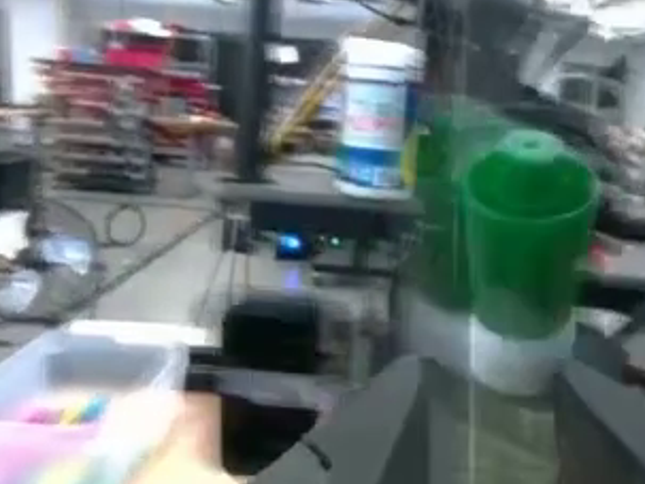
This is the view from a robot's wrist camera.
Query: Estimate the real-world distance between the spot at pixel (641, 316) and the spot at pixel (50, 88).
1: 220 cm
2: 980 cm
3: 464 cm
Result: 3
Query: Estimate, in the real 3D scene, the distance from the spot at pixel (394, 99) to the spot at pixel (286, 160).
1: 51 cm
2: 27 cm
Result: 2
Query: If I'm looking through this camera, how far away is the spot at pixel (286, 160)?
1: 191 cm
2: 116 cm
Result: 2
